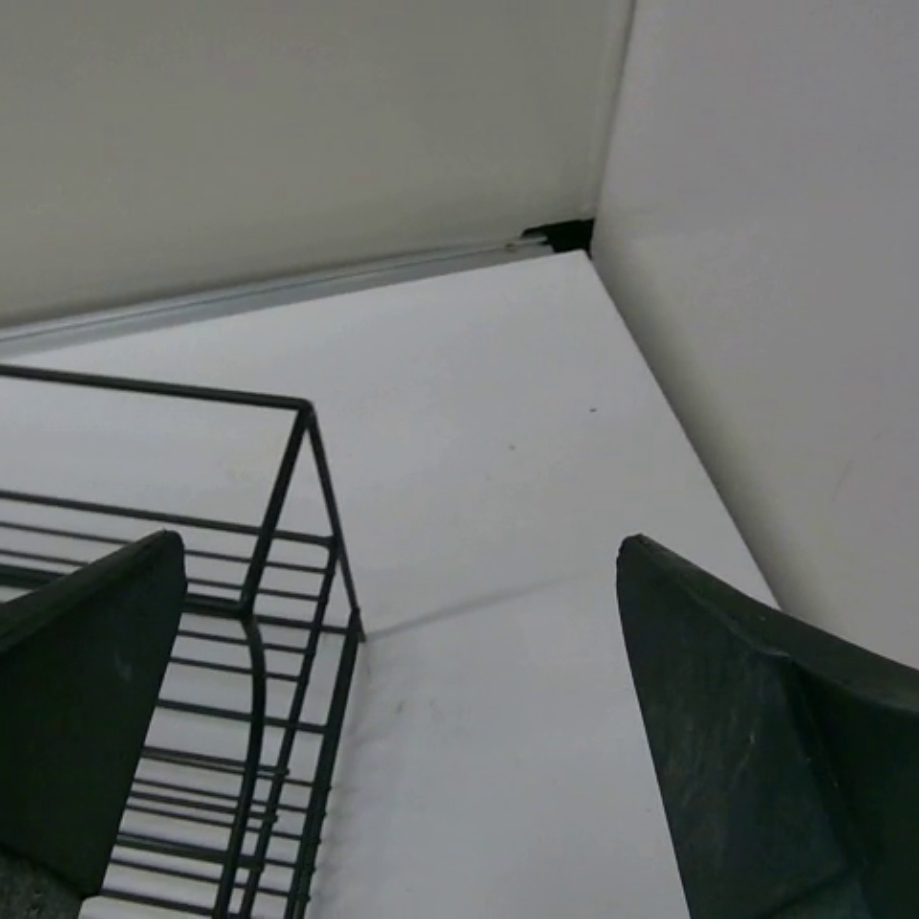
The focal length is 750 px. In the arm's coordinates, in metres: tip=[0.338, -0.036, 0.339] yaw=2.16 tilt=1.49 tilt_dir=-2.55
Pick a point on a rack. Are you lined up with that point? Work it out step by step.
Rack: pixel (215, 822)
Going straight down, the gripper lands at: (436, 827)
Offset right in the image ≈ -0.123 m
Offset up in the image ≈ 0.001 m
Image right, in the arm's axes = (cos(yaw), sin(yaw)) = (cos(2.16), sin(2.16)) = (-0.556, 0.831)
Image up, in the arm's axes = (-sin(yaw), cos(yaw)) = (-0.831, -0.556)
Move = offset right × image right + offset up × image up = -0.123 × (-0.556, 0.831) + 0.001 × (-0.831, -0.556) = (0.068, -0.103) m
Goal = tip + move = (0.338, -0.036) + (0.068, -0.103) = (0.406, -0.139) m
Length of the move = √(0.068² + (-0.103)²) = 0.123 m
Lined up (within 0.02 m)? 0.123 ≥ 0.02, so no
